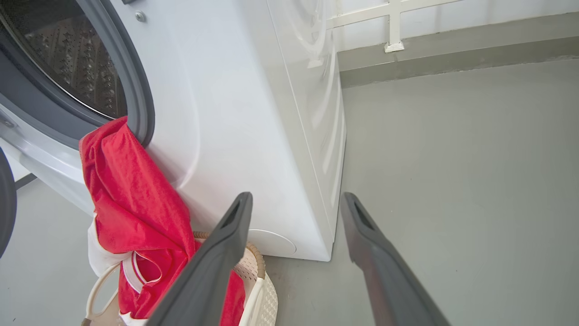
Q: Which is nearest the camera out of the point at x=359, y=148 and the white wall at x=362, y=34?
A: The point at x=359, y=148
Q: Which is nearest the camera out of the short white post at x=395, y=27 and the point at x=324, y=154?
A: The point at x=324, y=154
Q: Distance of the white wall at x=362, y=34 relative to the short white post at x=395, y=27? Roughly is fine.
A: 16 centimetres
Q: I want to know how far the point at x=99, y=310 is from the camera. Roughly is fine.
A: 38 centimetres
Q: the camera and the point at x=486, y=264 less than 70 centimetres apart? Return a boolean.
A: True
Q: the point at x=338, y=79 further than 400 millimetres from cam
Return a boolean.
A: True
